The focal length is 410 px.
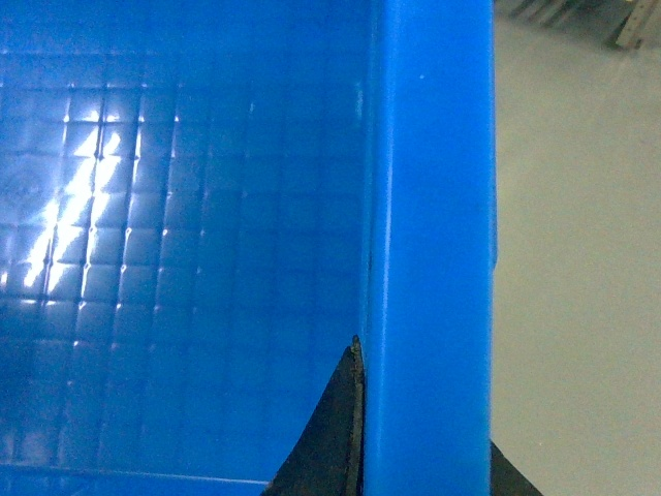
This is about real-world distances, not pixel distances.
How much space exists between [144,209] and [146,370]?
8.8 centimetres

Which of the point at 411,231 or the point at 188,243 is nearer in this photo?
the point at 411,231

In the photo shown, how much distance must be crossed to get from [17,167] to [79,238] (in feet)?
0.198

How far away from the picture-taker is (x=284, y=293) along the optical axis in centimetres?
21.7

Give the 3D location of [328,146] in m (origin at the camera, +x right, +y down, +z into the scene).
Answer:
(-0.005, -0.060, 0.225)

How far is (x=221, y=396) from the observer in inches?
8.33

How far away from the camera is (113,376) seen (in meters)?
0.217

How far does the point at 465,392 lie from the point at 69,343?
0.231 m

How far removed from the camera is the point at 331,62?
0.750 feet

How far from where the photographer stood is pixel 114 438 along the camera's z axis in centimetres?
21.3

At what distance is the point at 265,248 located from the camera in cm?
22.1

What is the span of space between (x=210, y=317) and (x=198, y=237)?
0.044m

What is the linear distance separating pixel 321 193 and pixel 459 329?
6.63 inches

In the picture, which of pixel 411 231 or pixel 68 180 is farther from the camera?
pixel 68 180

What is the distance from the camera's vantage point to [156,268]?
22.4 centimetres

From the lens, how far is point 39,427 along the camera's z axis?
0.217 meters

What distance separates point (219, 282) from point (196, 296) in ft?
0.046

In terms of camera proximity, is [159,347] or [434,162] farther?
[159,347]

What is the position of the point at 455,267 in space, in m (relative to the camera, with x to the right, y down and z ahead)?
(0.018, 0.002, 0.063)

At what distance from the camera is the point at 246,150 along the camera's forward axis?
228 mm

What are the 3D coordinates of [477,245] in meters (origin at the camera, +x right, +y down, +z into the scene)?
(0.021, -0.002, 0.063)
